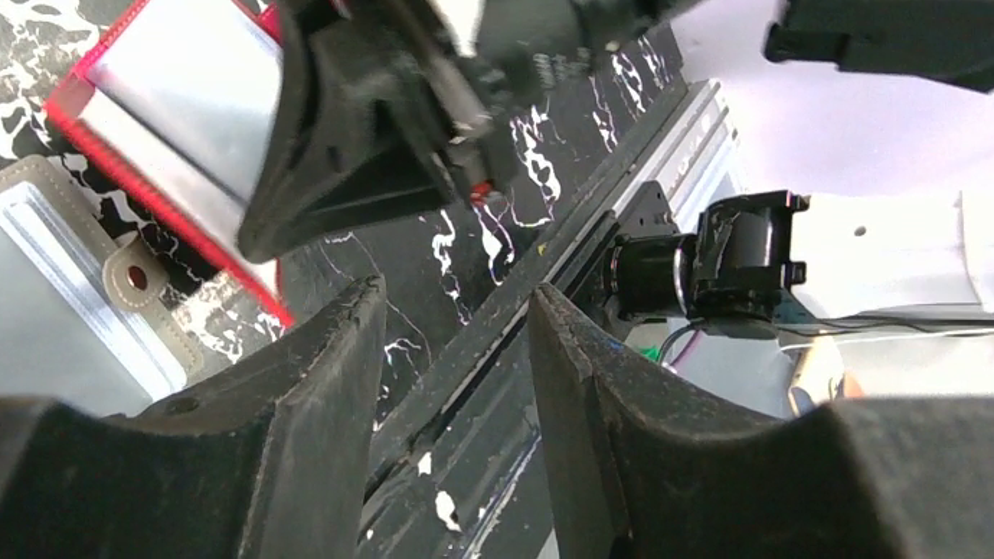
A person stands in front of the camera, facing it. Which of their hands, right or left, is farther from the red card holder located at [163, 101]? left
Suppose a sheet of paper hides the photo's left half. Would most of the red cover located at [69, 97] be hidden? yes
